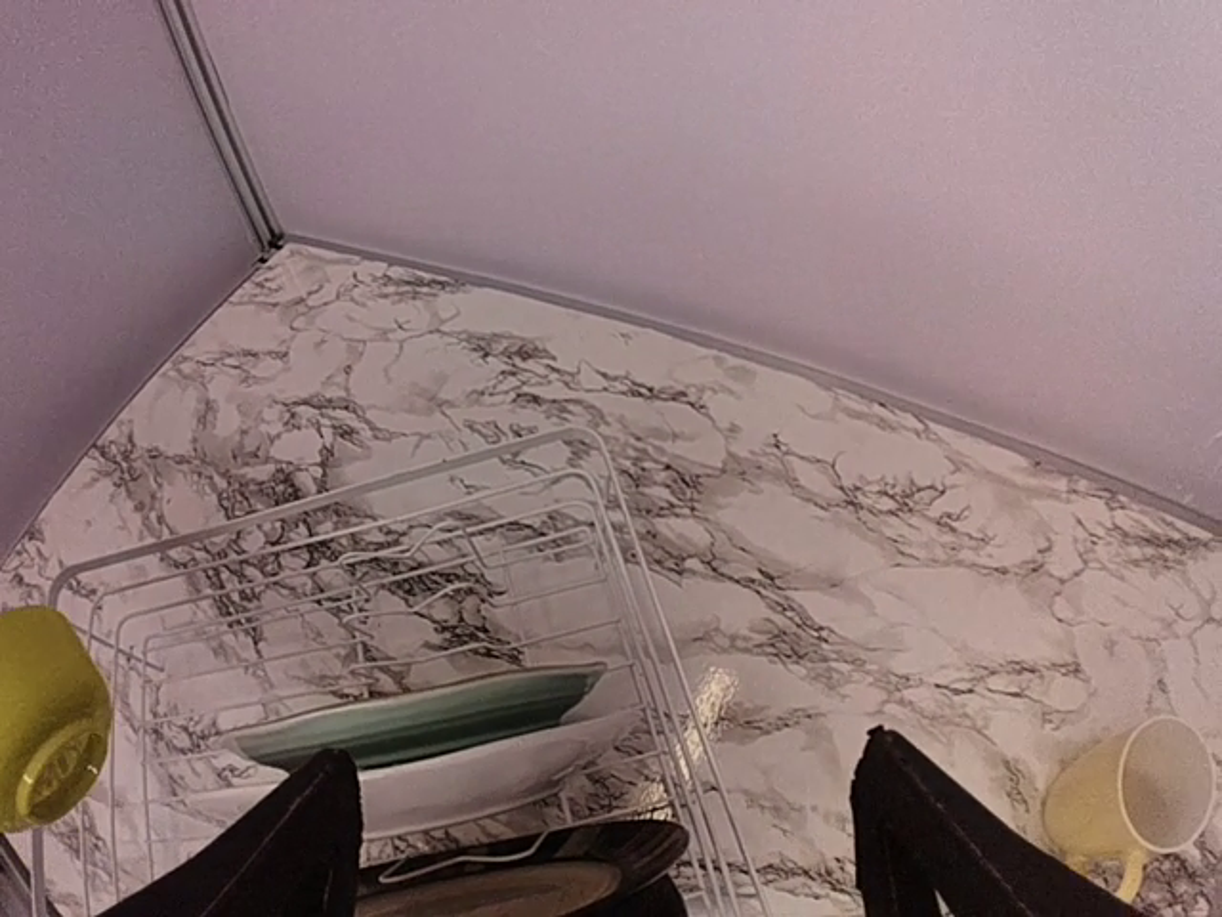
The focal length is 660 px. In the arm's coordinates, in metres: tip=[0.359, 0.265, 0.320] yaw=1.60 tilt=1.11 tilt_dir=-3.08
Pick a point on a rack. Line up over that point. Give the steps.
Rack: at (493, 558)
Spot straight below the gripper: (632, 861)
Offset right in the image ≈ -0.094 m
Offset up in the image ≈ 0.212 m
Image right, in the arm's axes = (cos(yaw), sin(yaw)) = (cos(1.60), sin(1.60)) = (-0.029, 1.000)
Image up, in the arm's axes = (-sin(yaw), cos(yaw)) = (-1.000, -0.029)
Move = offset right × image right + offset up × image up = -0.094 × (-0.029, 1.000) + 0.212 × (-1.000, -0.029) = (-0.209, -0.100) m
New position = tip + move = (0.359, 0.265) + (-0.209, -0.100) = (0.150, 0.165) m
Length of the move = √((-0.209)² + (-0.100)²) = 0.232 m
Lined up before moving (within 0.02 m)? 0.232 ≥ 0.02, so no
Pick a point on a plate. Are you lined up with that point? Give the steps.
Plate: at (464, 715)
Spot straight below the gripper: (632, 861)
Offset right in the image ≈ -0.057 m
Offset up in the image ≈ 0.047 m
Image right, in the arm's axes = (cos(yaw), sin(yaw)) = (cos(1.60), sin(1.60)) = (-0.029, 1.000)
Image up, in the arm's axes = (-sin(yaw), cos(yaw)) = (-1.000, -0.029)
Move = offset right × image right + offset up × image up = -0.057 × (-0.029, 1.000) + 0.047 × (-1.000, -0.029) = (-0.045, -0.058) m
New position = tip + move = (0.359, 0.265) + (-0.045, -0.058) = (0.314, 0.207) m
Length of the move = √((-0.045)² + (-0.058)²) = 0.073 m
Lined up (within 0.02 m)? 0.073 ≥ 0.02, so no
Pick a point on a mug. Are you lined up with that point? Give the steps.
Mug: at (52, 688)
Spot straight below the gripper: (632, 861)
Offset right in the image ≈ -0.220 m
Offset up in the image ≈ 0.026 m
Image right, in the arm's axes = (cos(yaw), sin(yaw)) = (cos(1.60), sin(1.60)) = (-0.029, 1.000)
Image up, in the arm's axes = (-sin(yaw), cos(yaw)) = (-1.000, -0.029)
Move = offset right × image right + offset up × image up = -0.220 × (-0.029, 1.000) + 0.026 × (-1.000, -0.029) = (-0.020, -0.221) m
New position = tip + move = (0.359, 0.265) + (-0.020, -0.221) = (0.339, 0.044) m
Length of the move = √((-0.020)² + (-0.221)²) = 0.222 m
Lined up (within 0.02 m)? 0.222 ≥ 0.02, so no
